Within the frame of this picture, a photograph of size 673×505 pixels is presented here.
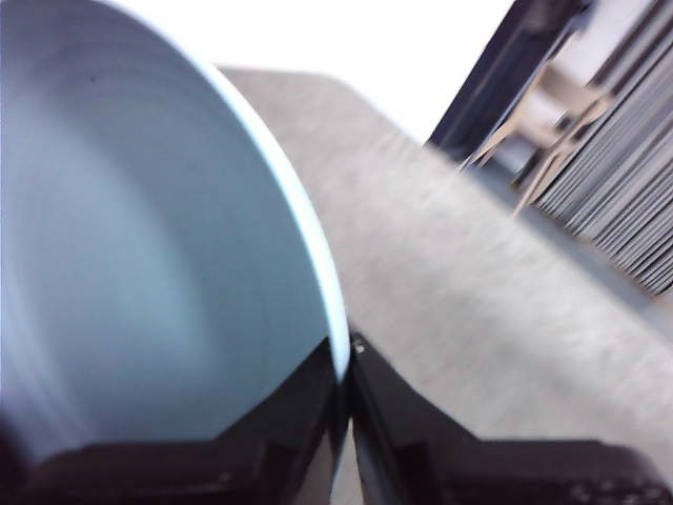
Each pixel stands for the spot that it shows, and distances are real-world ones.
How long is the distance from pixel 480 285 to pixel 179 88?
0.526 meters

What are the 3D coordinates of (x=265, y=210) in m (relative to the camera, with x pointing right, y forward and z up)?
(-0.022, 0.130, 0.011)

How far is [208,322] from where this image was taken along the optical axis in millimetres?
161

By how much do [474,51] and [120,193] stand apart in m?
1.489

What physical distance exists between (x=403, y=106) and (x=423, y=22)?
245 mm

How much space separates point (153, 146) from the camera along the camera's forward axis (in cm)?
14.4

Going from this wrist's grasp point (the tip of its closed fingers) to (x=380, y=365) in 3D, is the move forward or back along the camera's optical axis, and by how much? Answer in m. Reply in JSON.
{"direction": "back", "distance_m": 0.024}

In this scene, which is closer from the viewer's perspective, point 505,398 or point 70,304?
point 70,304

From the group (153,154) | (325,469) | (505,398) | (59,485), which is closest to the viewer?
(59,485)

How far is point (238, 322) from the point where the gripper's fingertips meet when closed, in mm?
40

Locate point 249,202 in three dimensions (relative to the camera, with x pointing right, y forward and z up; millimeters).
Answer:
(-26, 132, 14)

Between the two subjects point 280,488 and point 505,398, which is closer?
point 280,488

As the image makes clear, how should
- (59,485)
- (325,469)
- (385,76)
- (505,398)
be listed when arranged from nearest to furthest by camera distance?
1. (59,485)
2. (325,469)
3. (505,398)
4. (385,76)

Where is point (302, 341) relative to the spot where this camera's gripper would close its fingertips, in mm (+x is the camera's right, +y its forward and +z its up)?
(-12, 4, 1)

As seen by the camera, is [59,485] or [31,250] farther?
[31,250]

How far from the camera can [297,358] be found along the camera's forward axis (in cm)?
14.0

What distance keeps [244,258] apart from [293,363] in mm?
35

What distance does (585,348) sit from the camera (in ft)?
1.989

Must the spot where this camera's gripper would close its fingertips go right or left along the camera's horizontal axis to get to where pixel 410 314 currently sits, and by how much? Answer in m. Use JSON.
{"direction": "right", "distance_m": 0.069}

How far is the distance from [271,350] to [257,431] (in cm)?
6.6

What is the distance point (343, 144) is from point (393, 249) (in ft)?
0.738

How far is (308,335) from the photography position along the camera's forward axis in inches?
5.31

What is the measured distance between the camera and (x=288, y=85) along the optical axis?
78.5 centimetres

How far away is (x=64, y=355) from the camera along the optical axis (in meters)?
0.185

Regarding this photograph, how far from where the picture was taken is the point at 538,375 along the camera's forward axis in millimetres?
518

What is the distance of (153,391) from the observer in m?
0.174

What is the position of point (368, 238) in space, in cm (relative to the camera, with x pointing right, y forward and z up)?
(2.8, 56.6, 1.8)
